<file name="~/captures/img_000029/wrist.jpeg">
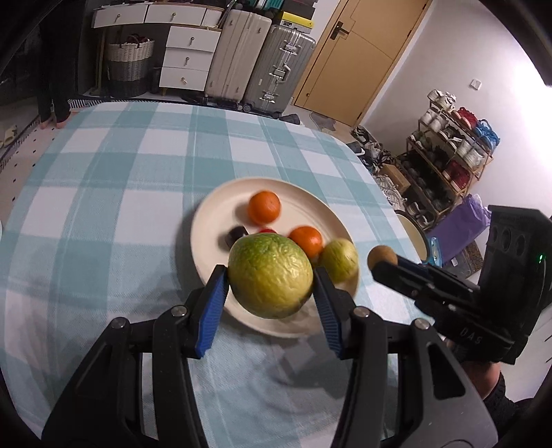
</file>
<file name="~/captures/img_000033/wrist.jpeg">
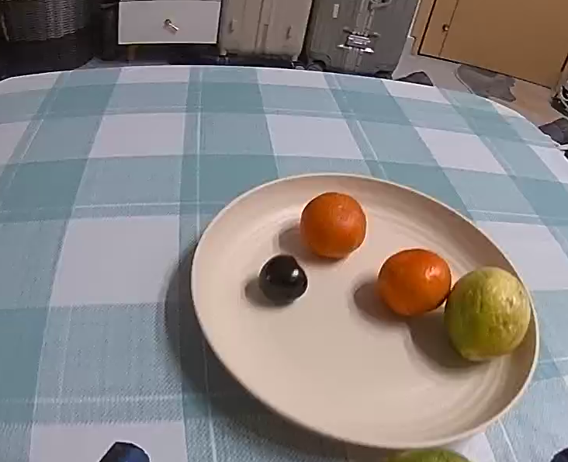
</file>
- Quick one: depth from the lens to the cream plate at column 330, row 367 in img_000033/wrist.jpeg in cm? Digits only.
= 27.1
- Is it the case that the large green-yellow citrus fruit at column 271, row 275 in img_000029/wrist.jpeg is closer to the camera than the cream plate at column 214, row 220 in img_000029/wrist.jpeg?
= yep
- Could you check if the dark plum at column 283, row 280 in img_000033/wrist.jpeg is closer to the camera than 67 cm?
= yep
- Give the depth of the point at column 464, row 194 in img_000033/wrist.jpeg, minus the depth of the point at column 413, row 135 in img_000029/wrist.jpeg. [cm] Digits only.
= -115.6
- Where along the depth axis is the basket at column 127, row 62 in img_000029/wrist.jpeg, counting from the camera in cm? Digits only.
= 102.2
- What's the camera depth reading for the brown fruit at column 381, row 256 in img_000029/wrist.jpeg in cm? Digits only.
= 14.9
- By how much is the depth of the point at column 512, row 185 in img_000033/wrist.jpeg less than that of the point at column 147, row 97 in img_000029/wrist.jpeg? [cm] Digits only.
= 92.2
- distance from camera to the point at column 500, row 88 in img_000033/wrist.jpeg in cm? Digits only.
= 230.7
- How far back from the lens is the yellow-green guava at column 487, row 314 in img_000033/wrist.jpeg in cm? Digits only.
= 25.7
